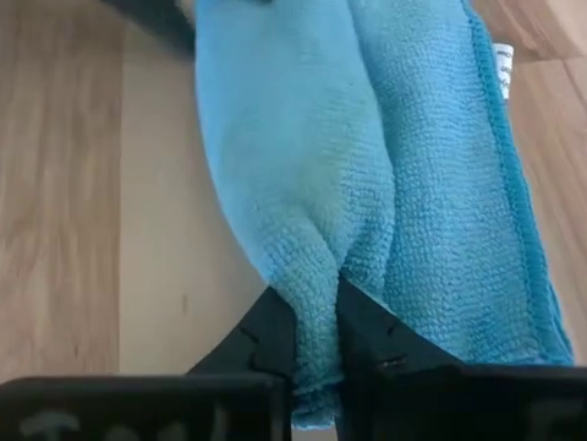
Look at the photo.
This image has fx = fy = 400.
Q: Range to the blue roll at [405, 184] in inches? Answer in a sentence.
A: In this image, the depth of the blue roll at [405, 184] is roughly 4.6 in.
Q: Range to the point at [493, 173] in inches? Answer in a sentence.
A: The distance between the lens and the point at [493, 173] is 4.8 in.
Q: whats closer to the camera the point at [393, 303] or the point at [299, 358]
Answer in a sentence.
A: Depth-wise, of the point at [393, 303] and the point at [299, 358], the nearer is the point at [299, 358].
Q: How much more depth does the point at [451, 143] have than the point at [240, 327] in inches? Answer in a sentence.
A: Measured from the camera, the point at [451, 143] sits behind the point at [240, 327] by 1.9 in.
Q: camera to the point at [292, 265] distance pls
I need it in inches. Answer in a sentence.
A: Looking through the camera, the point at [292, 265] is about 3.7 in away.
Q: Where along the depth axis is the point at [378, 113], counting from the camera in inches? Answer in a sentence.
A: The z-distance from the camera to the point at [378, 113] is 4.7 in.
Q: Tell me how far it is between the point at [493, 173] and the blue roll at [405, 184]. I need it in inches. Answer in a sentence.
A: As the crow flies, the point at [493, 173] to the blue roll at [405, 184] is 1.1 in.
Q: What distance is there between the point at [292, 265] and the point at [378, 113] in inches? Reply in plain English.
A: Straight-line distance, the point at [292, 265] to the point at [378, 113]: 2.2 in.
